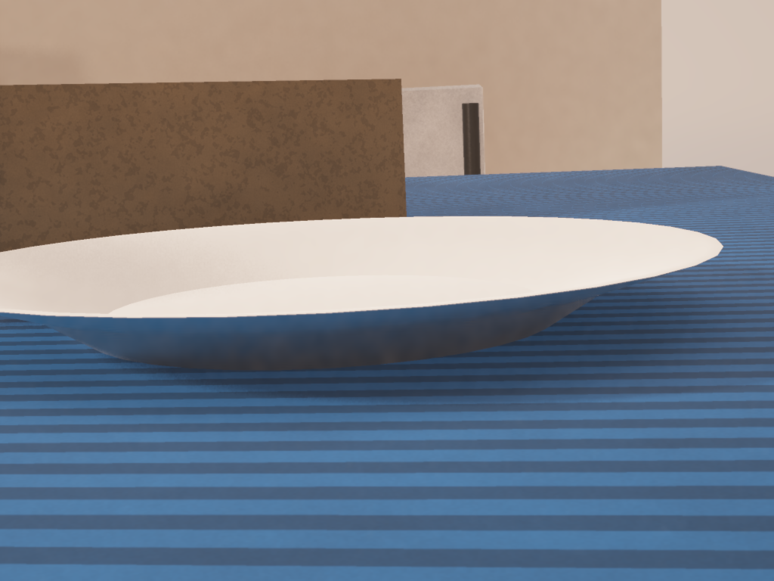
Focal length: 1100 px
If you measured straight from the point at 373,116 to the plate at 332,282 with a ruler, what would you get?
About 23.5 cm.
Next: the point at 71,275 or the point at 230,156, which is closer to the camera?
The point at 71,275.
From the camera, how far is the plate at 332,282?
About 33.8 cm.
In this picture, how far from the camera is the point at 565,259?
About 32.1 cm.
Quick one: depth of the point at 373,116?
About 55.8 cm.
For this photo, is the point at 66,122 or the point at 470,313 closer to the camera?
The point at 470,313.
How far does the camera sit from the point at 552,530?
About 13.6 cm.
